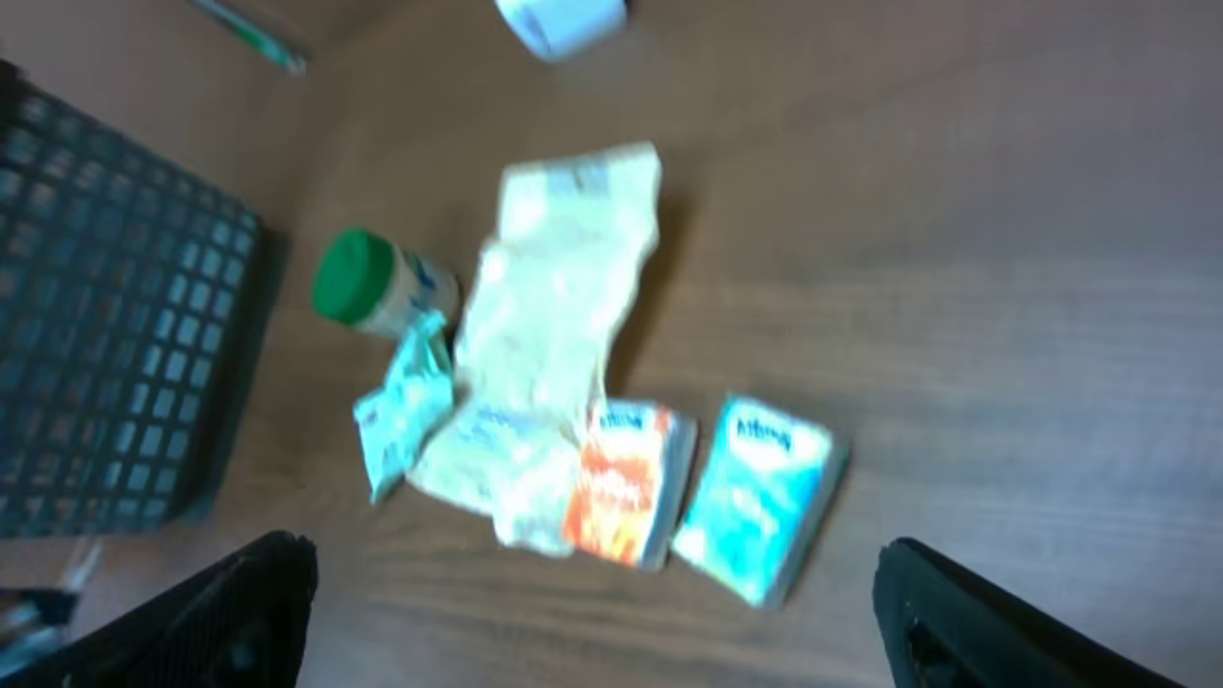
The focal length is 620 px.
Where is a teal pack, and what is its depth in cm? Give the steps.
Pixel: (746, 534)
Edges: (726, 584), (790, 418)
Apparent span = √((790 - 726)² + (584 - 418)²) = 178 px
Real span ≈ 7.3 cm
Distance = focal length · real span / apparent span = 620 · 7.3 / 178 = 25.4 cm
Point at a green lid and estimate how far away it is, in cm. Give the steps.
Pixel: (358, 260)
Edges: (332, 318), (373, 236)
Apparent span = √((373 - 332)² + (318 - 236)²) = 92 px
Real span ≈ 6.1 cm
Distance = focal length · real span / apparent span = 620 · 6.1 / 92 = 41.1 cm
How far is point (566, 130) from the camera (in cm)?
45.3
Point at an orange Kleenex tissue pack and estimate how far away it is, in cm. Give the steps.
Pixel: (622, 515)
Edges: (610, 558), (651, 403)
Apparent span = √((651 - 610)² + (558 - 403)²) = 160 px
Real span ≈ 7.6 cm
Distance = focal length · real span / apparent span = 620 · 7.6 / 160 = 29.4 cm
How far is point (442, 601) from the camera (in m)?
0.387
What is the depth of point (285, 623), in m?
0.088
